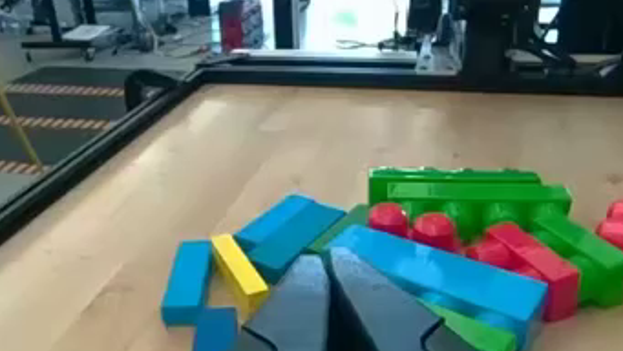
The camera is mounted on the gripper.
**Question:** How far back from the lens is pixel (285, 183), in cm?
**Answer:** 52.7 cm.

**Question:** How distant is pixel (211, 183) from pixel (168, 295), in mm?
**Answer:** 183 mm.

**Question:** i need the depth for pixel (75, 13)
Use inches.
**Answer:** 169.5 in.

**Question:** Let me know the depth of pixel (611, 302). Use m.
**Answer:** 0.362 m.

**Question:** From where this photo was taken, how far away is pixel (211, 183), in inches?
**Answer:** 20.9 in.

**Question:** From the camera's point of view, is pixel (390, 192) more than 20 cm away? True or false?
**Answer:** True.

